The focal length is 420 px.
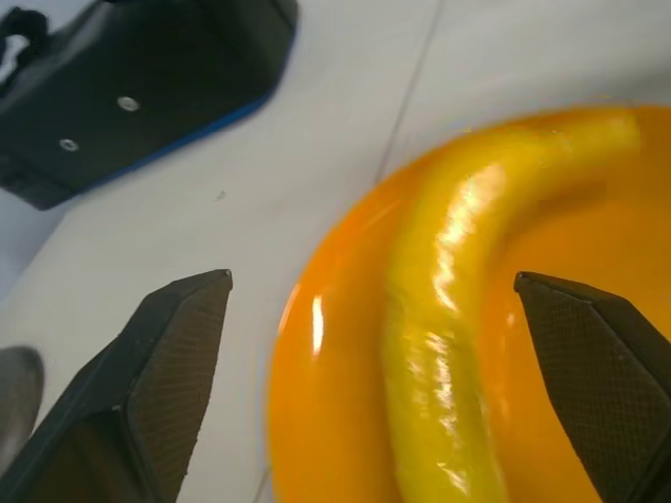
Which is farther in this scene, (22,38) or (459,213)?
(22,38)

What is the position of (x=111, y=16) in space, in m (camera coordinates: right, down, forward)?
(-0.186, -0.196, 0.342)

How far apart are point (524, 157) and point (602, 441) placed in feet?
0.358

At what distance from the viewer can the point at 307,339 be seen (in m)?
0.196

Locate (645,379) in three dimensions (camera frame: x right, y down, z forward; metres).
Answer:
(0.046, 0.019, 0.061)

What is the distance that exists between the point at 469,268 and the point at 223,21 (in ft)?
0.966

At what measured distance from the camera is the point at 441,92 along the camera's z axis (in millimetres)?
273

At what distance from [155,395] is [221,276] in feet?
0.123

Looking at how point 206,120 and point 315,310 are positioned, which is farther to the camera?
point 206,120

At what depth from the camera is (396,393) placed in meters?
0.133

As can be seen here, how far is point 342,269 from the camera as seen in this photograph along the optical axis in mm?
209

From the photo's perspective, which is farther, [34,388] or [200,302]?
[34,388]

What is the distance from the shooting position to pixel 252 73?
0.359 m

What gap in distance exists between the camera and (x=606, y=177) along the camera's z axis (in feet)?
0.525

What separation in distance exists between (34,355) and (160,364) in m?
0.364

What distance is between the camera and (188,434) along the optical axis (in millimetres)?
74

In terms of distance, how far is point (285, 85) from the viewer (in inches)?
15.59

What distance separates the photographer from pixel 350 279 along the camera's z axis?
20.6cm

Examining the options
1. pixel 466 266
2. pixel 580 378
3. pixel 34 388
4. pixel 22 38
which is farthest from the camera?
pixel 22 38

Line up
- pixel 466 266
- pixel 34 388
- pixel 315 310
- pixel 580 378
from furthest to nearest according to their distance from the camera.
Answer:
1. pixel 34 388
2. pixel 315 310
3. pixel 466 266
4. pixel 580 378

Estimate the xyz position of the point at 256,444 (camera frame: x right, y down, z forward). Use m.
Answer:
(-0.036, 0.089, 0.191)
